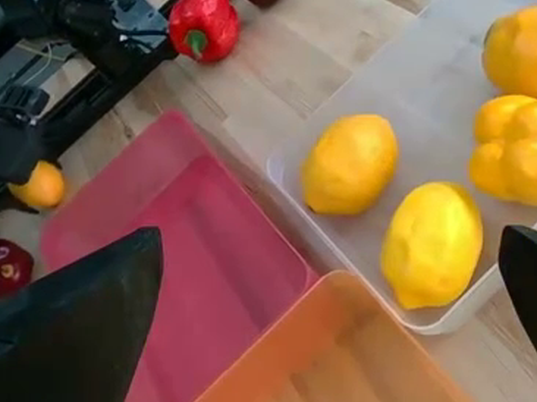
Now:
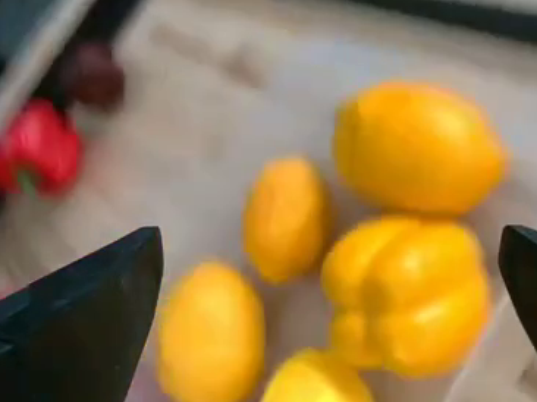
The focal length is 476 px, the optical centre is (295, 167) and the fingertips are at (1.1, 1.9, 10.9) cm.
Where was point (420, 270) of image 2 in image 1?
out of view
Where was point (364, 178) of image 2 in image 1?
[510, 70]
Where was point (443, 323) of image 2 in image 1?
out of view
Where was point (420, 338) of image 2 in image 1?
out of view
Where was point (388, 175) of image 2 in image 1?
[533, 67]
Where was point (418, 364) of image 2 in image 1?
out of view
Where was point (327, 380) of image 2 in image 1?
[457, 195]
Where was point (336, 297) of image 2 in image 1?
[482, 129]
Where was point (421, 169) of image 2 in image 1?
out of view
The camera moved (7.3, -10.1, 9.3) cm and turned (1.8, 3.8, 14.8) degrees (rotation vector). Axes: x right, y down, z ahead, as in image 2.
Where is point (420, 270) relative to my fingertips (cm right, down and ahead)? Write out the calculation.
Same point in image 1: out of view, so can't triangulate
Depth by eye ≈ 20.6 cm
Right of the camera = (x − centre x) × depth / focal length = (420 − 295) × 20.6 / 476 = 5.4 cm
Down from the camera = (y − centre y) × depth / focal length = (270 − 167) × 20.6 / 476 = 4.5 cm
Offset = (right, down, depth) − fingertips = (5.4, 4.5, 20.6) − (1.1, 1.9, 10.9) = (4.3, 2.6, 9.7) cm
Between the fingers? no
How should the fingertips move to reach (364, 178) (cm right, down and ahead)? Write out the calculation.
Same point in image 1: (510, 70)
Lens distortion: small
With the camera's turn undone = (510, 70) rotated by (-1.8, -3.8, -14.8) degrees = (443, 42)
Parallax in y = 42 − 178 = -136 px
Pixels from centre = 42 − 167 = -125 px
Depth = (focal length × move down − pixels from centre × move ahead) / parallax = (476 × (-10.1) − (-125) × 9.3) / (-136) = (-4807.6 − (-1162.5)) / (-136) = -3645.1 / (-136) = 26.8 cm
Right of the camera = (x − centre x) × depth / focal length = (364 − 295) × 26.8 / 476 = 3.9 cm
Down from the camera = (y − centre y) × depth / focal length = (178 − 167) × 26.8 / 476 = 0.6 cm
Offset = (right, down, depth) − fingertips = (3.9, 0.6, 26.8) − (1.1, 1.9, 10.9) = (2.8, -1.3, 15.9) cm
Between the fingers? no
